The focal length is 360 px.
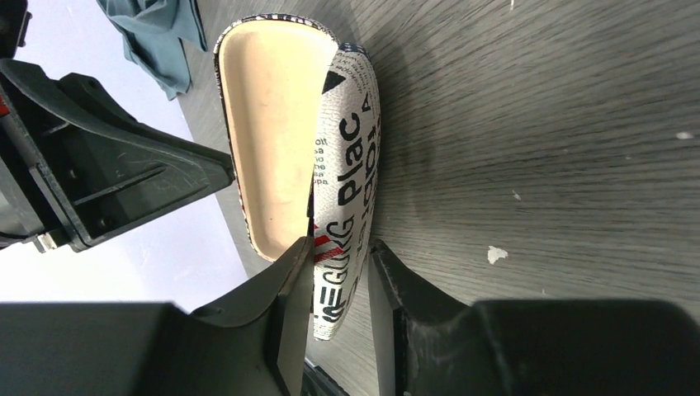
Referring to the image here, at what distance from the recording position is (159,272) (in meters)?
0.664

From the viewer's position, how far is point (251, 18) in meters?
0.143

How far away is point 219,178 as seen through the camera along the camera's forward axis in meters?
0.201

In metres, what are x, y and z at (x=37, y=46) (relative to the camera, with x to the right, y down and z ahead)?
(-0.496, -0.251, 0.569)

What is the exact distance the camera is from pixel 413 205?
0.530ft

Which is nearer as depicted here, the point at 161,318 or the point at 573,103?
the point at 161,318

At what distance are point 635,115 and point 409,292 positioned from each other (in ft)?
0.215

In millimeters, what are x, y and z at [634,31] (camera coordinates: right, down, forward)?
(61, -36, 75)

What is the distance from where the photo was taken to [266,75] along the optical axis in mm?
163

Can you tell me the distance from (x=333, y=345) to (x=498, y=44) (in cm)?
31.9

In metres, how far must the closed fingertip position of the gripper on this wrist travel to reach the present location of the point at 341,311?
0.037

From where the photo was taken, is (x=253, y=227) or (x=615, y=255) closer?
(x=615, y=255)

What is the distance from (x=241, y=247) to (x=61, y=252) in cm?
29.8

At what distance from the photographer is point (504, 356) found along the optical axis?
1.23 inches

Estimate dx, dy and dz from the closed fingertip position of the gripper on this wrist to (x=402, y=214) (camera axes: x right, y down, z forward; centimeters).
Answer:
(3.0, -1.2, 2.3)

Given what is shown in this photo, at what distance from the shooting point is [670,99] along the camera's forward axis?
7.4cm

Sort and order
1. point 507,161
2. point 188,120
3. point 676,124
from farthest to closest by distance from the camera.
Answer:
point 188,120 > point 507,161 > point 676,124

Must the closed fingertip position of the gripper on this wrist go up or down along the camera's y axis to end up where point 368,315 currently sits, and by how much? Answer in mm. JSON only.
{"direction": "down", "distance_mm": 62}

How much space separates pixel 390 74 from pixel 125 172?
153 millimetres

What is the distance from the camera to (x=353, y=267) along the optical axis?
15.5cm

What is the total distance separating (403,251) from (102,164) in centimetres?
16.9

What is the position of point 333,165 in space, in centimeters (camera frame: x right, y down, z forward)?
(-0.4, -1.2, 11.5)

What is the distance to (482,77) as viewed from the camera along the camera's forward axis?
0.358 feet

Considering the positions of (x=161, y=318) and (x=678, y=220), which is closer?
(x=161, y=318)

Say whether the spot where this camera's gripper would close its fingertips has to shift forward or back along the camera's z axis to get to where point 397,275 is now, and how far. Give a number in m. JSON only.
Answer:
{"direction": "back", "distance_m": 0.049}

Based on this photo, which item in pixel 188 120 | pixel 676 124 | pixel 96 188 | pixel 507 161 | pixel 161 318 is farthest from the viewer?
pixel 188 120
